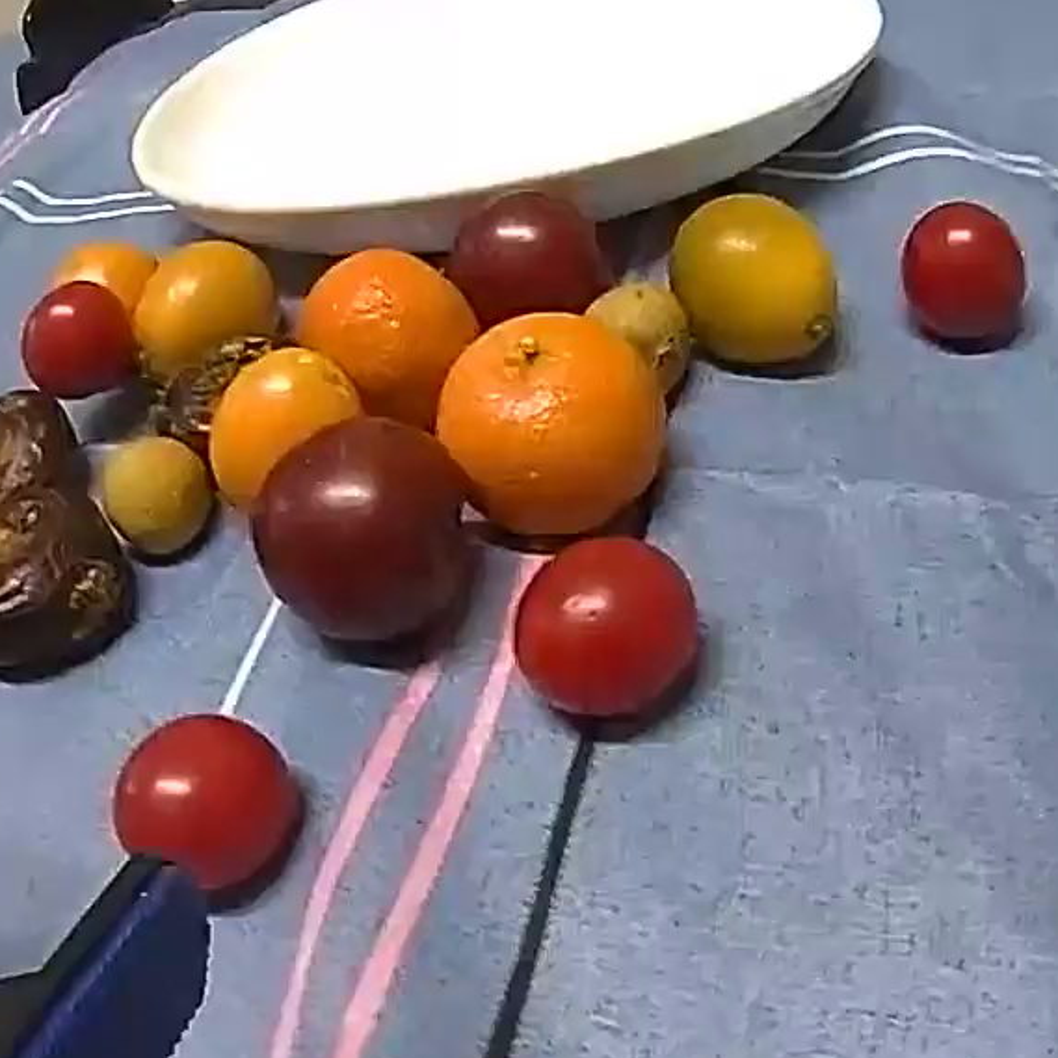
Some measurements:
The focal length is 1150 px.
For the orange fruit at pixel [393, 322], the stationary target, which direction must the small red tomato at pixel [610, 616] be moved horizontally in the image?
left

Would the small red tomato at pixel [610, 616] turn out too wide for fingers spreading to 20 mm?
yes

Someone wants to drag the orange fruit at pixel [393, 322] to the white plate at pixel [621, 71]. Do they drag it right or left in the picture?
right

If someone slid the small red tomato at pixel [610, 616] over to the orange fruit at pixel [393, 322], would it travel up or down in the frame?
up

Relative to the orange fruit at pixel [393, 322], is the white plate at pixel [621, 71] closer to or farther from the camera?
farther

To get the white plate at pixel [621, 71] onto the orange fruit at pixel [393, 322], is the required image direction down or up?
down

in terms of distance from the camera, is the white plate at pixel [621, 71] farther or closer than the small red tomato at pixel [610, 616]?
farther

